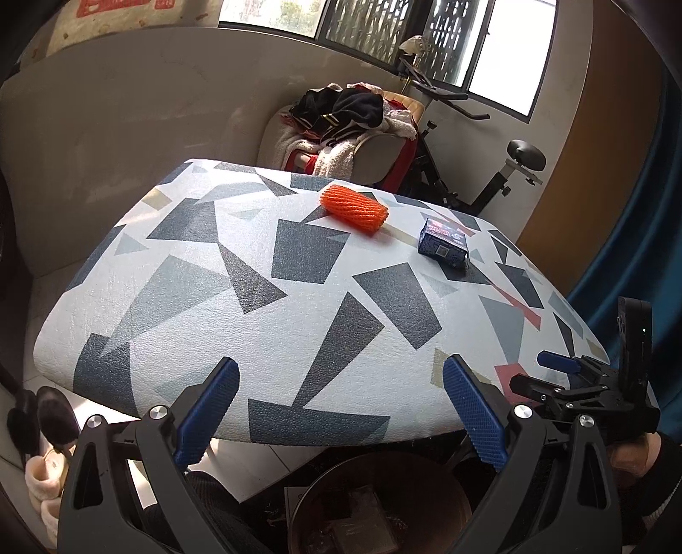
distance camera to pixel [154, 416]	6cm.
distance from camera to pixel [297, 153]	100cm.
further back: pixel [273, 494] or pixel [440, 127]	Pixel [440, 127].
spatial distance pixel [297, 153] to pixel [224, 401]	109cm.
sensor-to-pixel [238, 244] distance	34cm.
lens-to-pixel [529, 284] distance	48cm.
